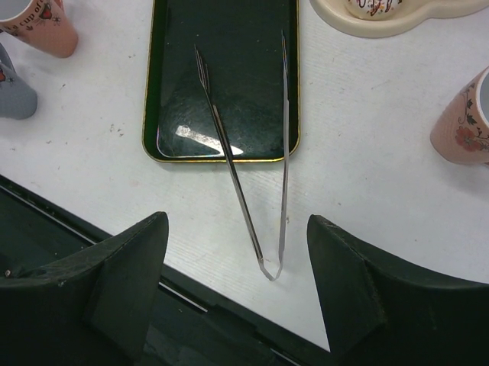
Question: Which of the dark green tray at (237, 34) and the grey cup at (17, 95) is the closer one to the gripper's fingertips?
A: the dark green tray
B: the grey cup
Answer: A

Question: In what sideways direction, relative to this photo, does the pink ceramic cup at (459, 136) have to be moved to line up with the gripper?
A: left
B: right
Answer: A

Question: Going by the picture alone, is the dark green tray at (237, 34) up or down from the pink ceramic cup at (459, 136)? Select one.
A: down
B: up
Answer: B

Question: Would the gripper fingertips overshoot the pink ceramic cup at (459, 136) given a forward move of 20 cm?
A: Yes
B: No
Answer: A

